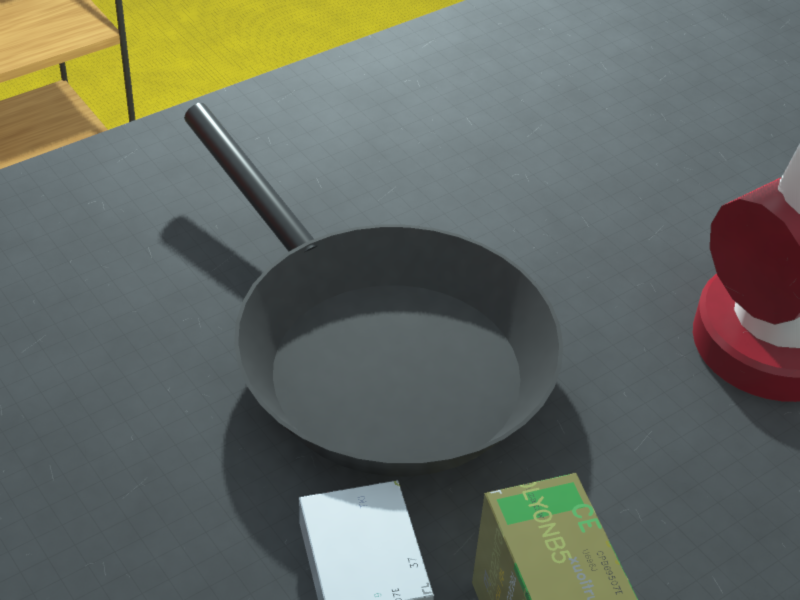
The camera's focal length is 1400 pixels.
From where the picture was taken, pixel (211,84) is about 281.0 cm away.
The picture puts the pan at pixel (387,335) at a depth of 107.5 cm.
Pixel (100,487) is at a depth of 96.6 cm.
